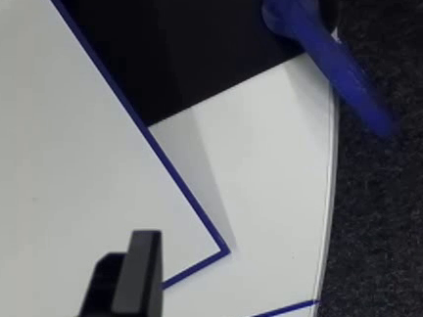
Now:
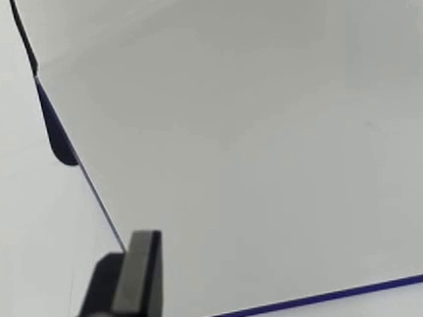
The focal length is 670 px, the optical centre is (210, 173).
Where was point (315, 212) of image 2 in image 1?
[11, 282]
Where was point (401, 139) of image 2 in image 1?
[60, 207]
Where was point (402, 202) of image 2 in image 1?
[74, 257]
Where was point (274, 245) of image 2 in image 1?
out of view
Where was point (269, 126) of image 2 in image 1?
out of view
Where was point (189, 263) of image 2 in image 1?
out of view
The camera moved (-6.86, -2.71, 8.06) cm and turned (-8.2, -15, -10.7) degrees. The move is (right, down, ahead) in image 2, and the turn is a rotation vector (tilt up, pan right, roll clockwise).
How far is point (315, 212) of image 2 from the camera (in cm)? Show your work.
Same point in image 1: (11, 282)
Lens distortion: small
With the camera's turn undone = (11, 282) rotated by (8.2, 15, 10.7) degrees = (185, 162)
Parallax in x = 185 − 315 = -130 px
Pixels from centre = 185 − 210 = -25 px
Depth = (focal length × move right − pixels from centre × move ahead) / parallax = (670 × (-6.86) − (-25) × 8.06) / (-130) = (-4596.2 − (-201.5)) / (-130) = -4394.7 / (-130) = 33.8 cm
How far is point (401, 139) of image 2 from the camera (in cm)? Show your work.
Same point in image 1: (60, 207)
Lens distortion: small
With the camera's turn undone = (60, 207) rotated by (8.2, 15, 10.7) degrees = (242, 100)
Parallax in x = 242 − 401 = -159 px
Pixels from centre = 242 − 210 = 32 px
Depth = (focal length × move right − pixels from centre × move ahead) / parallax = (670 × (-6.86) − 32 × 8.06) / (-159) = (-4596.2 − 257.92) / (-159) = -4854.12 / (-159) = 30.5 cm
